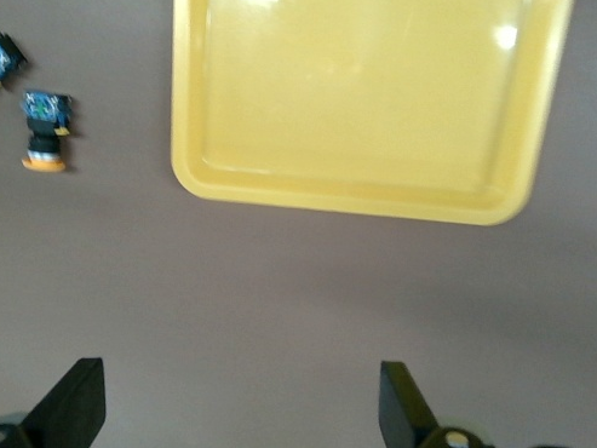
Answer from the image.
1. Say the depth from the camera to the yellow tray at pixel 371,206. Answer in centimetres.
I'd say 45.5 centimetres.
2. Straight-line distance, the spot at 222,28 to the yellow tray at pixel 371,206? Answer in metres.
0.220 metres or so.
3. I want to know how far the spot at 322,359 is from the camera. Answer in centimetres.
The spot at 322,359 sits about 53.2 centimetres away.
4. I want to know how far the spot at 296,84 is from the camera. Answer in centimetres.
It's roughly 44.0 centimetres from the lens.
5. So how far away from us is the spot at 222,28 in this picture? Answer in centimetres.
I'd say 42.6 centimetres.
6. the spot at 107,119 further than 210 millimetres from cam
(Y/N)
Y.
